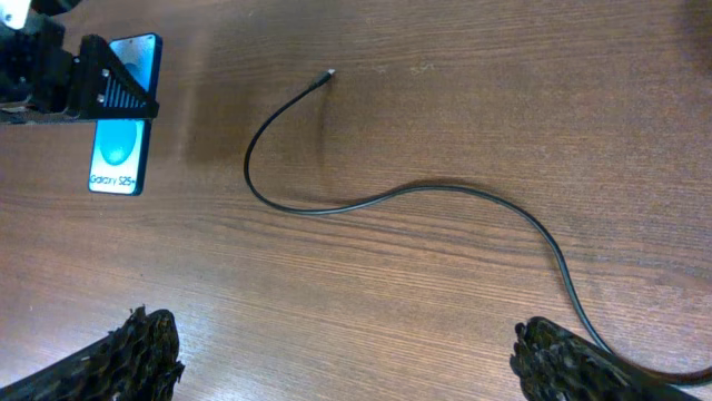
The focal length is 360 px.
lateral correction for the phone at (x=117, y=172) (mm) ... left 218
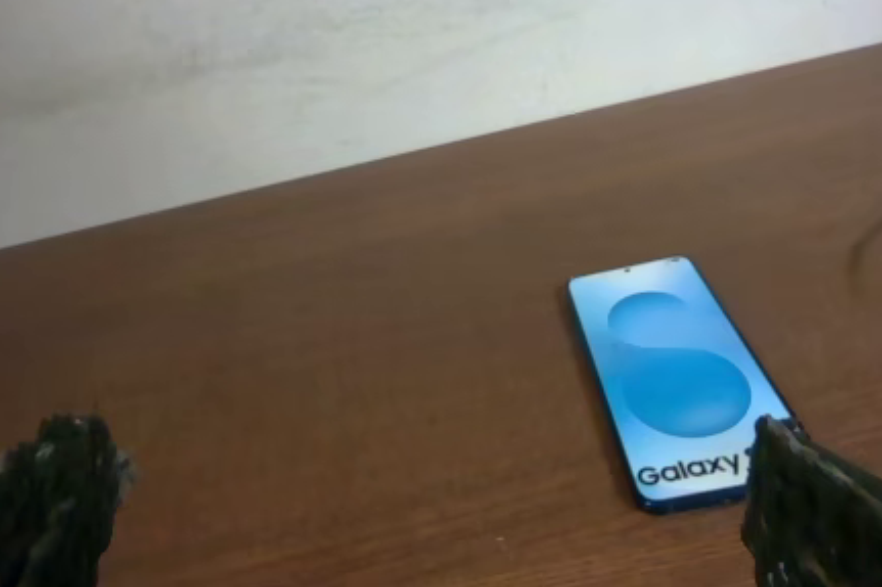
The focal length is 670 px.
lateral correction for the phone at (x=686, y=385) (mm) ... right 113
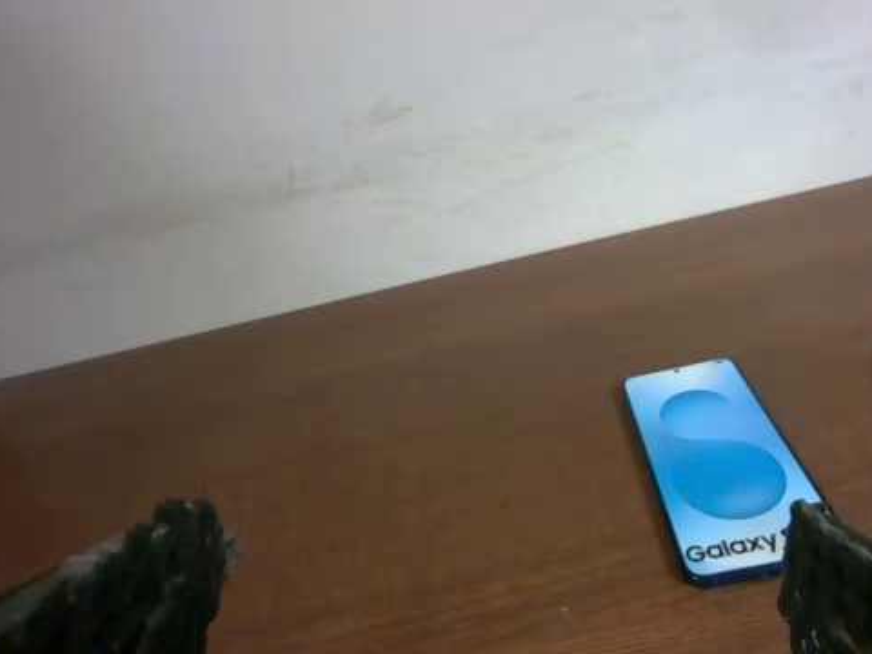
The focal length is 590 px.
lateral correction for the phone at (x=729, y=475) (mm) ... right 113
